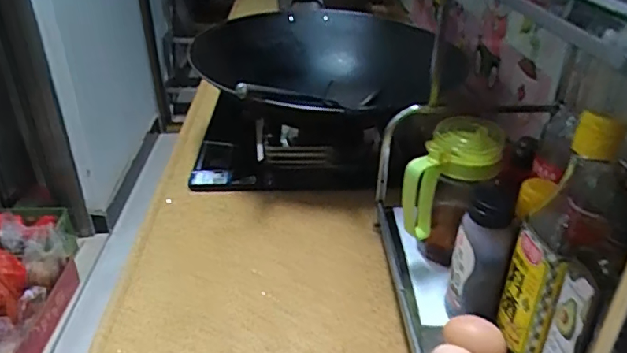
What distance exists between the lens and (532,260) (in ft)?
1.386

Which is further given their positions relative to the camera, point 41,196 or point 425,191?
point 41,196

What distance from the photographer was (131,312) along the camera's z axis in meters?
0.576

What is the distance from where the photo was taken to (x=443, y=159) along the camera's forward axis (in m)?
0.523

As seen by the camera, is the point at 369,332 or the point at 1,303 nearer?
the point at 369,332

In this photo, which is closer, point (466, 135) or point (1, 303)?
point (466, 135)

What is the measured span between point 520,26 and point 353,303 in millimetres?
488

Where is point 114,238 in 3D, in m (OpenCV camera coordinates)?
(-0.698, 0.217, 1.822)

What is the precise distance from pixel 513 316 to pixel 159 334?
1.170ft

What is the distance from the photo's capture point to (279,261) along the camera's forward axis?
66.1 cm

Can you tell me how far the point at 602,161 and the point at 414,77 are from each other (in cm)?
59.7

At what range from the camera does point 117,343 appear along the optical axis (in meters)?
0.538

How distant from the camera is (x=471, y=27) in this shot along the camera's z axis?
100.1cm

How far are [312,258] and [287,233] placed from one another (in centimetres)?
5.9

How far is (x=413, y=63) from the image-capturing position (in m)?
0.941

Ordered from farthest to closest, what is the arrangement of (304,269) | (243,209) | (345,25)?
(345,25), (243,209), (304,269)

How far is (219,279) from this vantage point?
0.631 m

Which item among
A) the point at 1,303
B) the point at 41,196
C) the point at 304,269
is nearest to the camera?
the point at 304,269

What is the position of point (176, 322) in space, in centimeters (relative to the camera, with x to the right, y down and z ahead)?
(-15.0, 16.0, 56.9)

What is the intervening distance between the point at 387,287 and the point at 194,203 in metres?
0.314

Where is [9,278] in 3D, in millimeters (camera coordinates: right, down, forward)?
(-826, 277, 1410)

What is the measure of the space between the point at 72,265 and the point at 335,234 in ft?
4.090

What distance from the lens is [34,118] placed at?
57.48 inches
